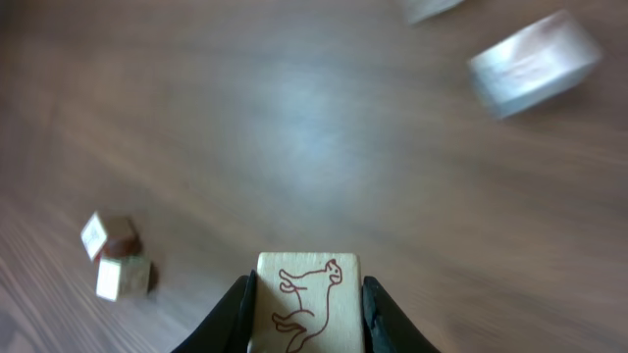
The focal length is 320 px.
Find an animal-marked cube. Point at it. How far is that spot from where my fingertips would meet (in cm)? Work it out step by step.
Where the fingertips would meet: at (310, 292), depth ~ 9.5 cm
Animal-marked cube: at (540, 63), depth ~ 14.7 cm
Ahead = object depth - fingertip depth = 14.7 - 9.5 = 5.2 cm
Right of the fingertips ~ 10.7 cm
Down from the fingertips ~ -8.8 cm
Total distance = sqrt(ahead**2 + right**2 + down**2) = sqrt(5.2**2 + 10.7**2 + (-8.8)**2) = 14.8 cm
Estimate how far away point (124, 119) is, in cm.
33.3
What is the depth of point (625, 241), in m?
0.149
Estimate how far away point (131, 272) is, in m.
0.271
